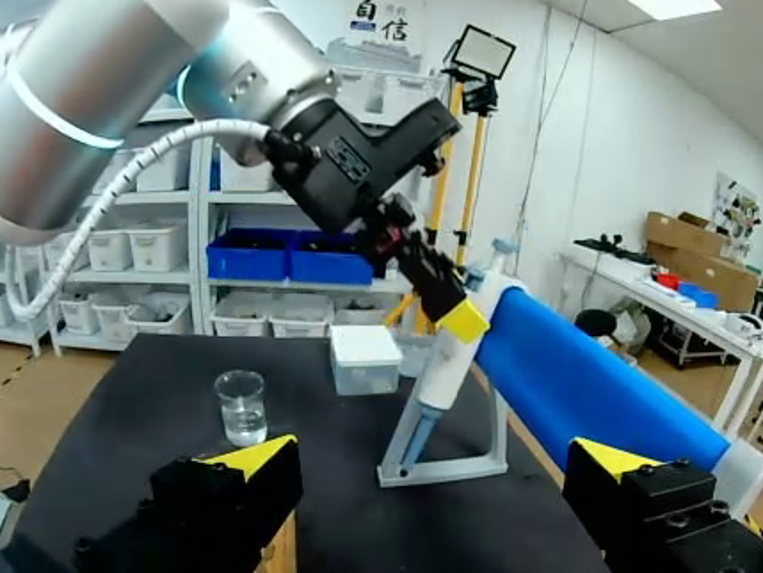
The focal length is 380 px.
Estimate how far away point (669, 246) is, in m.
2.738
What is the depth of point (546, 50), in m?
2.174
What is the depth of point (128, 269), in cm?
151.9
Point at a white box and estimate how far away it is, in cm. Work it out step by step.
Location: (363, 349)
Edge pixels: (331, 360), (401, 360)
Size in pixels = 401 − 331 = 70 px
True size ≈ 10.8 cm
Depth = focal length × true size / size in pixels = 380 × 10.8 / 70 = 58.6 cm
